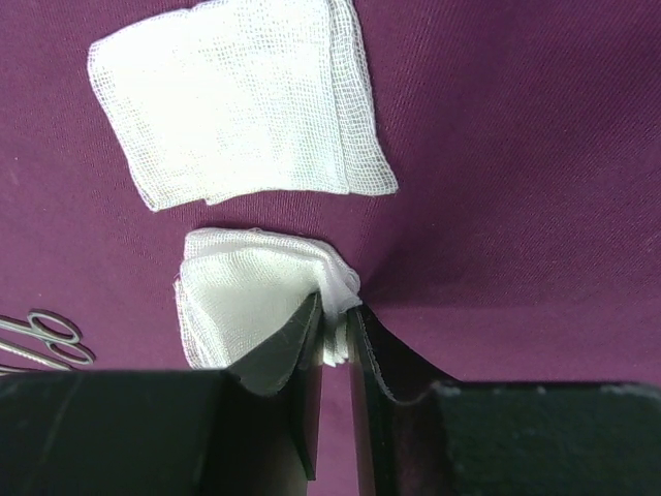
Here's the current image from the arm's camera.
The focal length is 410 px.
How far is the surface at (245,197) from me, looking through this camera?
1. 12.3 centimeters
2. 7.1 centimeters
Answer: 1. 12.3 centimeters
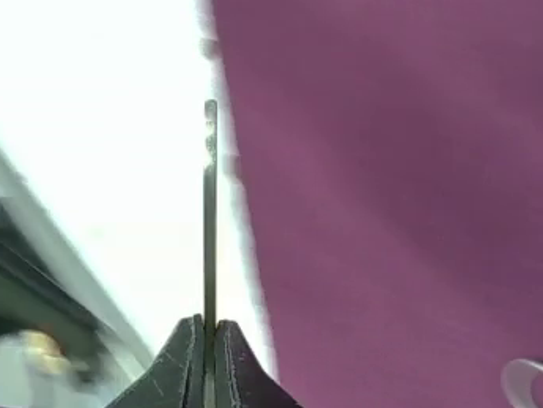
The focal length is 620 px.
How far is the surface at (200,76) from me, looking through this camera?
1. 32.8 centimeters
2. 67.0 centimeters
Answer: 1. 32.8 centimeters
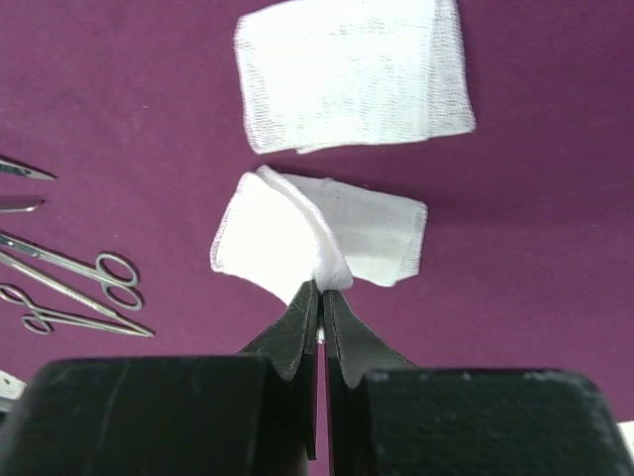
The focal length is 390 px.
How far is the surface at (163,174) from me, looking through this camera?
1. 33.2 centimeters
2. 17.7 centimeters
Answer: 2. 17.7 centimeters
